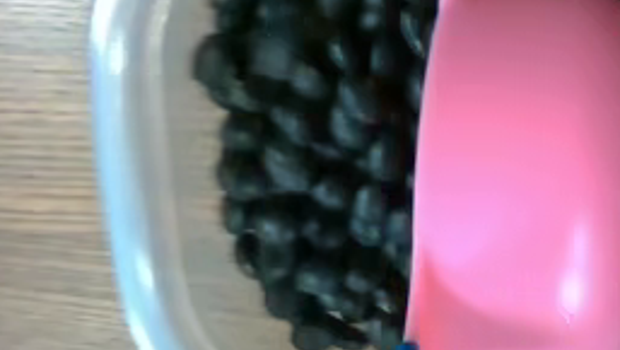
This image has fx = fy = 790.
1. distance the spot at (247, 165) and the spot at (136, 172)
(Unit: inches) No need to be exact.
around 1 in
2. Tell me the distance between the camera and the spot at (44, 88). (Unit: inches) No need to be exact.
around 9 in
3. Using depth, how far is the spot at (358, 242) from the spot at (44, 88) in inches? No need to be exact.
around 5 in
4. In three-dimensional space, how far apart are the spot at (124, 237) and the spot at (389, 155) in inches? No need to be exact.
around 2 in
